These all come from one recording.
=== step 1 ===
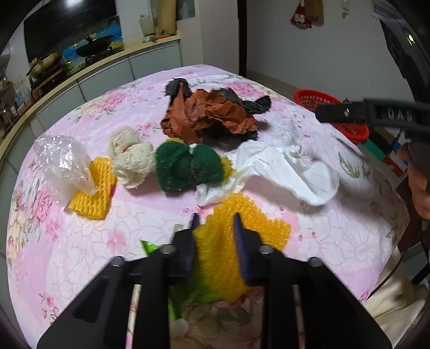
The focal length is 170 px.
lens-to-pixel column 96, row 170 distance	6.3 in
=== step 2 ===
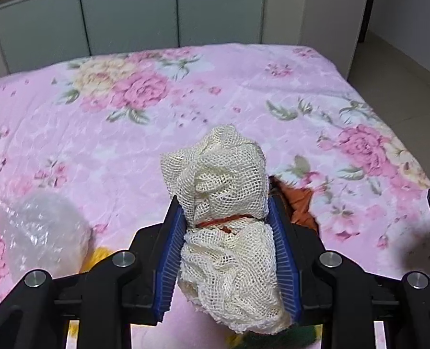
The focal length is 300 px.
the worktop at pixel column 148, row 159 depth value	12.0 in
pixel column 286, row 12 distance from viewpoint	38.4 in
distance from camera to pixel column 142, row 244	3.5 in
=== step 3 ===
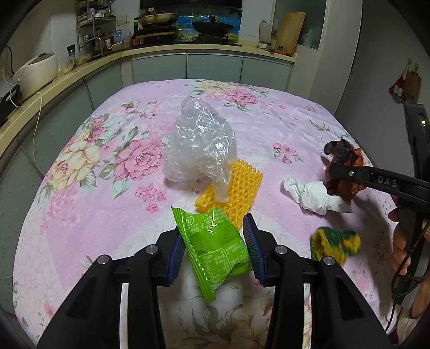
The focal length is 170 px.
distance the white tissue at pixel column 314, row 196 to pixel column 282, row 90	47.5 in
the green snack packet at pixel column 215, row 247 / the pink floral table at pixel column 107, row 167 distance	7.5 in
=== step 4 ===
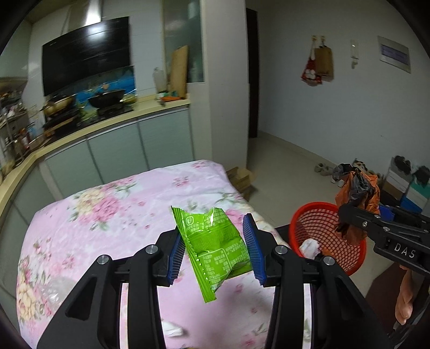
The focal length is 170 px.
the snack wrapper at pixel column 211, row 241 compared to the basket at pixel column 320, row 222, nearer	the snack wrapper
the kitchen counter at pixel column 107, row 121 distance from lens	32.8 in
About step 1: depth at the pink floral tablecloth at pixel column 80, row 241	4.8 in
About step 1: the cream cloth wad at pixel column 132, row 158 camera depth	5.3 in
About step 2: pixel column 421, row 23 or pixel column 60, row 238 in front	pixel column 60, row 238
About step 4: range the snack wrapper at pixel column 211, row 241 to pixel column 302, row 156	85.8 in
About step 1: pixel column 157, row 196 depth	6.2 in
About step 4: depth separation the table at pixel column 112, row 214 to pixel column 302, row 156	62.6 in
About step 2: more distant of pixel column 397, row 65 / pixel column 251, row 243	pixel column 397, row 65
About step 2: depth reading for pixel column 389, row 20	72.6 in
